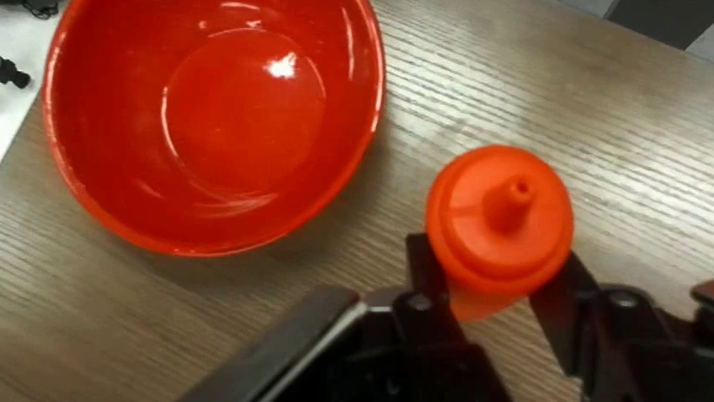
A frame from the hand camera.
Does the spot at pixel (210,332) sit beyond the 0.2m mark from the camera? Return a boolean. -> true
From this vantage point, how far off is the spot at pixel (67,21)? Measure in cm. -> 30.0
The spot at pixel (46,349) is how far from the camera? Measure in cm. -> 34.7
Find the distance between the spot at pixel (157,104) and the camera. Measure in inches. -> 13.3
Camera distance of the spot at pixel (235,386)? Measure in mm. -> 101
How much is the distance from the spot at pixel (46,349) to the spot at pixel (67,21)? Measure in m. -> 0.177
